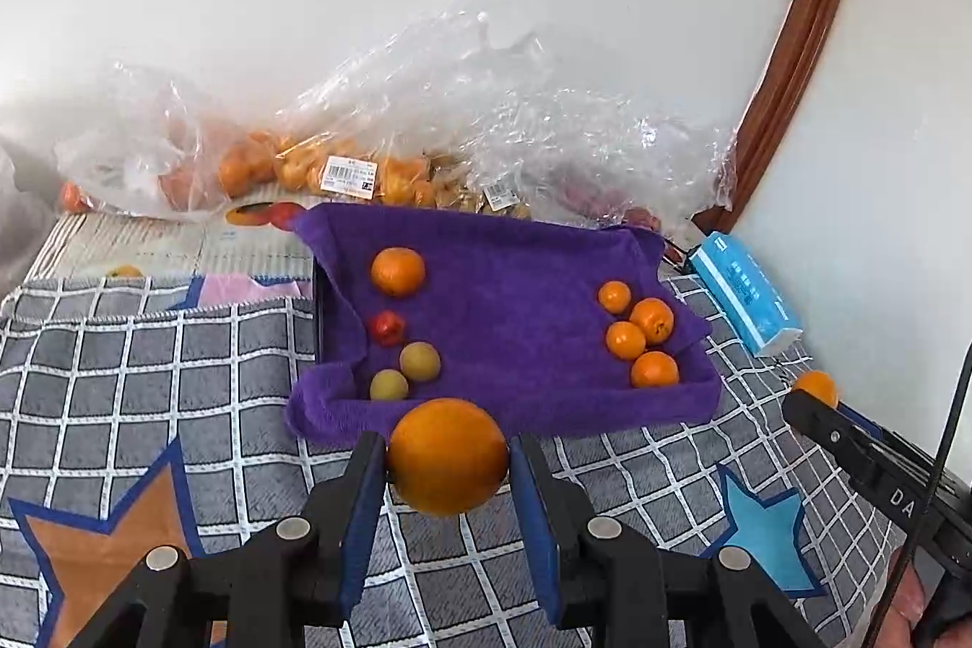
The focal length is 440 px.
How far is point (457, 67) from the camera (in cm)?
40.6
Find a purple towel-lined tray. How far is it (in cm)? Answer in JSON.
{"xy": [516, 323], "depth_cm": 36.2}
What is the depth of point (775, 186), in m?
0.575
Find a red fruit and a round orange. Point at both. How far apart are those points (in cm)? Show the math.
Red fruit: at (388, 326), depth: about 30.2 cm
Round orange: at (448, 450), depth: about 11.1 cm
Difference across the image: about 5.2 cm
Depth difference = 30.2 - 11.1 = 19.1 cm
Straight-line distance = sqrt(difference across the image^2 + depth difference^2) = sqrt(5.2^2 + 19.1^2) = 19.8 cm
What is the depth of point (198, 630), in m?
0.058
